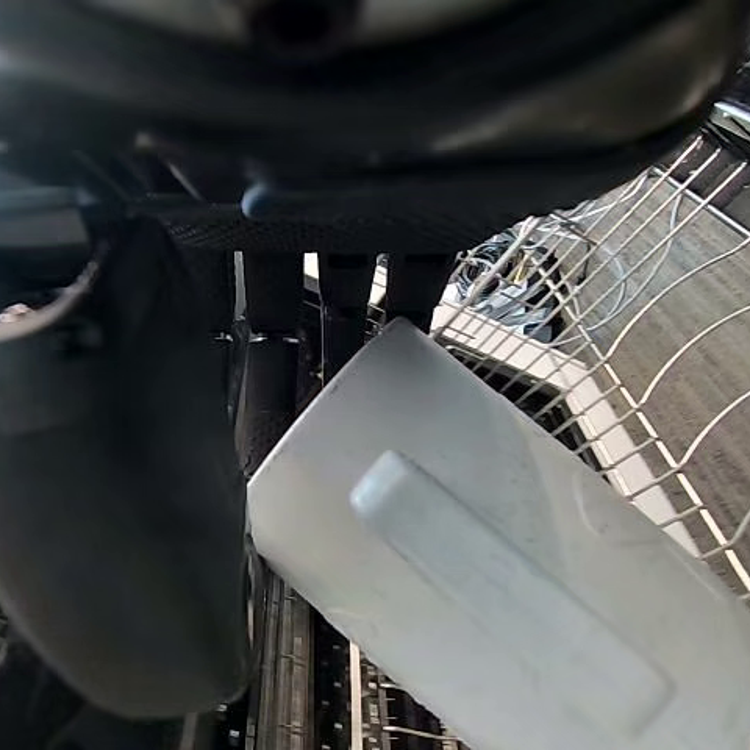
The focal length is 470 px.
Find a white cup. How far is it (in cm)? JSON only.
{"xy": [496, 625], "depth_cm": 8.9}
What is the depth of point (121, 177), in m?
0.05
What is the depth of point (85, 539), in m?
0.06
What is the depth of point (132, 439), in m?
0.06
